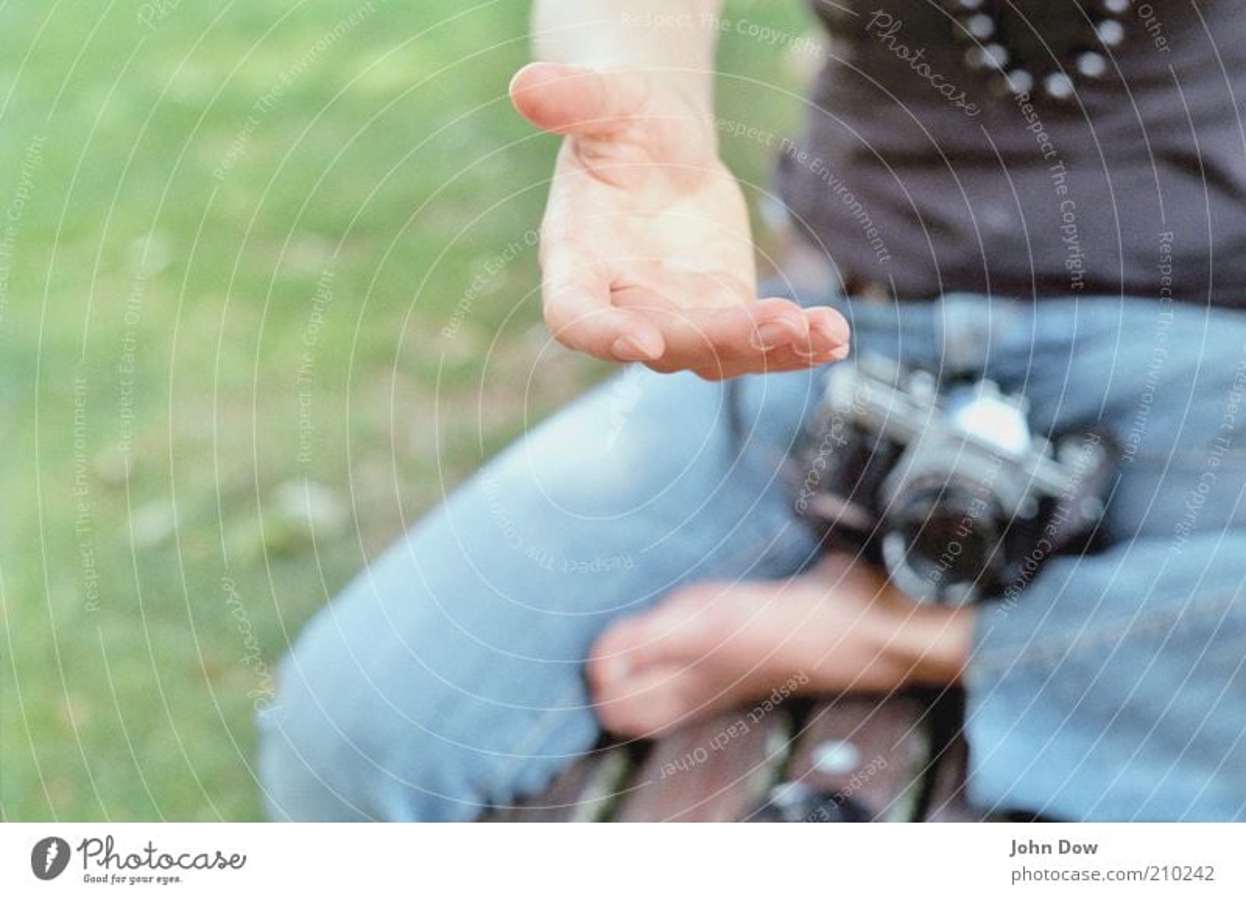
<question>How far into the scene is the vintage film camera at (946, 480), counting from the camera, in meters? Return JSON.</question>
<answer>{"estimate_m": 1.023}</answer>
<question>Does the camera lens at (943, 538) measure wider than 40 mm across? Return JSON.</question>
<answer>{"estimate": true}</answer>
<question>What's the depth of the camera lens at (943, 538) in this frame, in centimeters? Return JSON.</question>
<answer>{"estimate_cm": 103.0}</answer>
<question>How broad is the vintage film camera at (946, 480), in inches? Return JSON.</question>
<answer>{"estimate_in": 5.6}</answer>
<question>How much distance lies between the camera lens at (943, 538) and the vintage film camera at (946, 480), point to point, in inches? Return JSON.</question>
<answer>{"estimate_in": 1.1}</answer>
